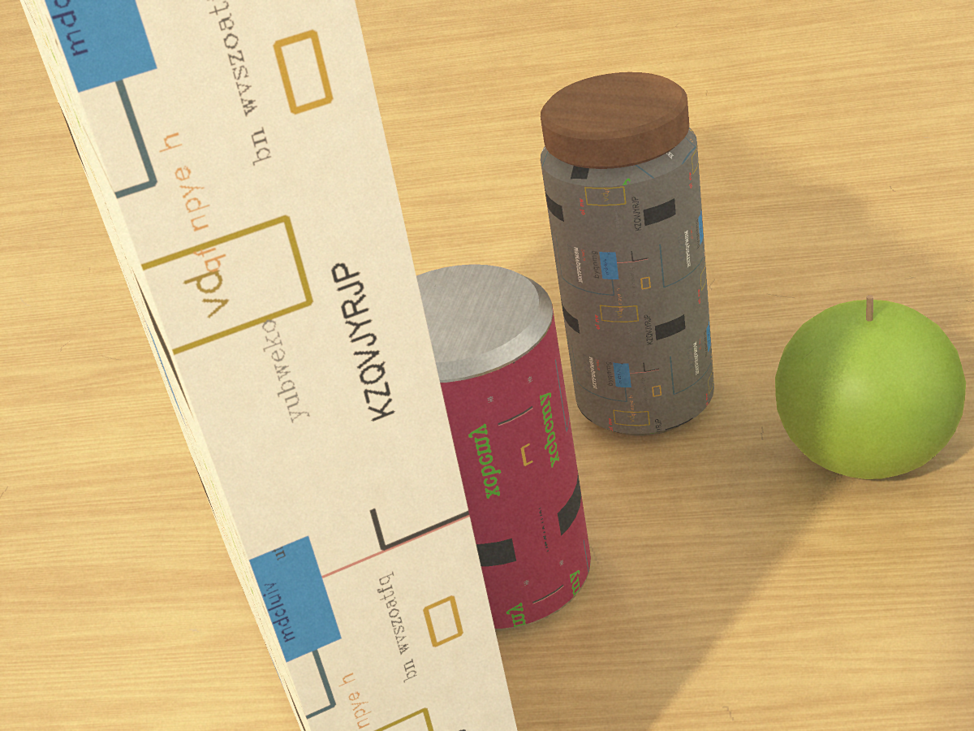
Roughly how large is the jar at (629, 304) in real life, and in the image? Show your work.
Physical span ≈ 14.9 cm
Opposite edges: (613, 73), (639, 435)
Apparent span = √((639 - 613)² + (435 - 73)²) = 363 px
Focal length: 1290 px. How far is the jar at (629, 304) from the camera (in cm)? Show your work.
Depth = focal length · physical span / apparent span = 1290 · 14.9 / 363 = 53.0 cm
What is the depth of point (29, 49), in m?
1.094
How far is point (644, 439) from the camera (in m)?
0.550
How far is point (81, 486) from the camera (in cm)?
58.5
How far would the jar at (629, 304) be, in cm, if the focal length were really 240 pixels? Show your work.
Depth = focal length · physical span / apparent span = 240 · 14.9 / 363 = 9.9 cm
